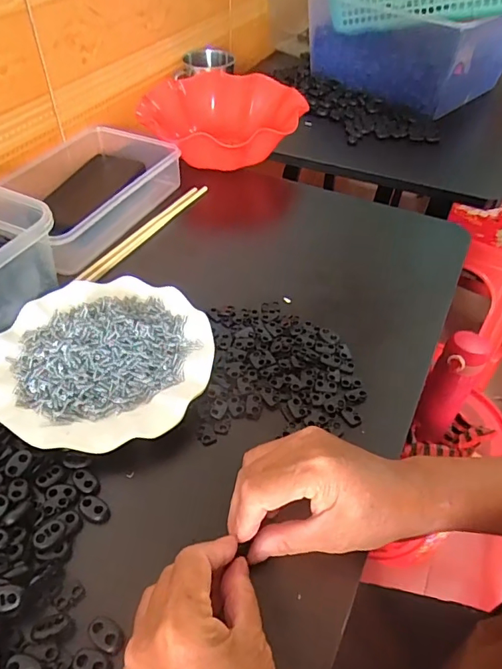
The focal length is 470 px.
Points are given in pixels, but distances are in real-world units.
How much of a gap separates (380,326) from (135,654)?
33.7 cm

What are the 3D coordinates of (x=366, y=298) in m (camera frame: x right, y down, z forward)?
(0.118, -0.036, 0.491)

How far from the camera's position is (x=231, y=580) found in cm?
26.8

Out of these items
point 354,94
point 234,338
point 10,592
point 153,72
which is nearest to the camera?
point 10,592

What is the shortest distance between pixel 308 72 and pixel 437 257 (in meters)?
0.56

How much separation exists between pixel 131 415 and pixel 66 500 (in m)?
0.08

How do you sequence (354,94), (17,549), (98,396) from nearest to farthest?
(17,549) < (98,396) < (354,94)

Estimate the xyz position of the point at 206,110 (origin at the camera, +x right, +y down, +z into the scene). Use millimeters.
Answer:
(-69, -342, 739)

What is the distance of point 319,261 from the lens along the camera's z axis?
0.55 metres

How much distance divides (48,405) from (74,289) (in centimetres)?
13.2

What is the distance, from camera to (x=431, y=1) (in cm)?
70.2

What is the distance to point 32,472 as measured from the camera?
33.2cm

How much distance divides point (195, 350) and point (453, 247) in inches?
12.95

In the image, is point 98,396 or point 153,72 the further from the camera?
point 153,72

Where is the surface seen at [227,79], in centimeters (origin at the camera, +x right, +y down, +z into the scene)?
(-3.7, -39.3, 75.0)

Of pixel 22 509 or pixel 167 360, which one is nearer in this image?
pixel 22 509

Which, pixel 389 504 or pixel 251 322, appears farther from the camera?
pixel 251 322

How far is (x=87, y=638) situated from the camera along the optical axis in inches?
10.44

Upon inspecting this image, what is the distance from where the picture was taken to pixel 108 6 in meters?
0.62

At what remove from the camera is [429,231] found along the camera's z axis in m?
0.57

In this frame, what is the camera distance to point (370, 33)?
79.1 cm

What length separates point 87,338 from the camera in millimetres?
388

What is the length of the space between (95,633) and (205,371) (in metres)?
0.20
